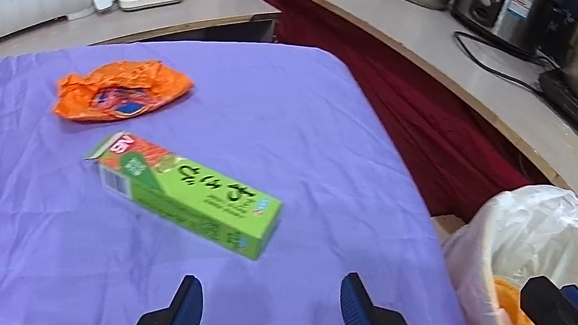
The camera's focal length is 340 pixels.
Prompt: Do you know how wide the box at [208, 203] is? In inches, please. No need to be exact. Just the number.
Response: 2

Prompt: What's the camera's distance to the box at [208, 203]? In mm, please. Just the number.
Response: 237

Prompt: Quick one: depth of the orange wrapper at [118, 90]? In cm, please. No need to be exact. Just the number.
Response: 33

